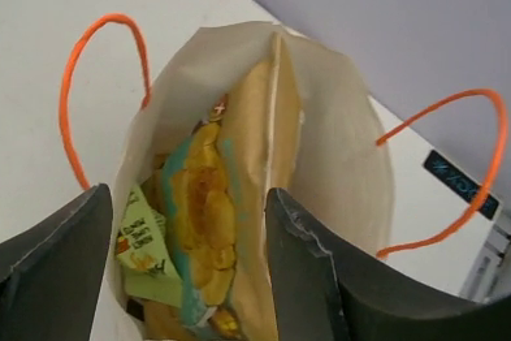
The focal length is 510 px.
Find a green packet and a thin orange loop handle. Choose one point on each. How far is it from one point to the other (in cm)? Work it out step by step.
Green packet: pixel (152, 279), depth ≈ 41.1 cm
Thin orange loop handle: pixel (476, 93), depth ≈ 55.9 cm
Offset in the image plane ≈ 37.9 cm
Depth offset = 55.9 - 41.1 = 14.8 cm
Total distance = √(offset in the image plane² + depth offset²) = √(37.9² + 14.8²) = 40.7 cm
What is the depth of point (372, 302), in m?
0.068
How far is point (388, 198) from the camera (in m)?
0.332
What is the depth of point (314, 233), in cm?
10.5
